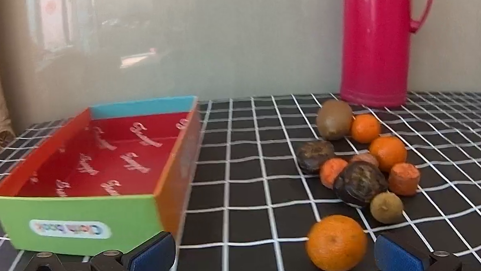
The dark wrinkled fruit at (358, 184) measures 4.2 cm across.
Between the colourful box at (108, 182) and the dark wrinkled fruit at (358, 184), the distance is 25.9 cm.
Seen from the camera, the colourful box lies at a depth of 29.8 cm.
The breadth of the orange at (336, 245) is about 3.9 cm.
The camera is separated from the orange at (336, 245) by 18.3 cm.
